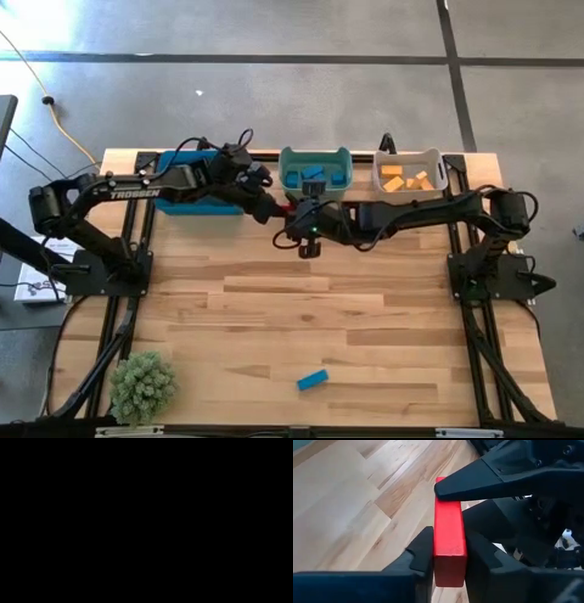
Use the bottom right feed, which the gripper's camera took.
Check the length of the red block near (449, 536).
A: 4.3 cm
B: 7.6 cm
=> A
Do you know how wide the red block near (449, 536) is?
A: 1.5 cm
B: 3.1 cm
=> A
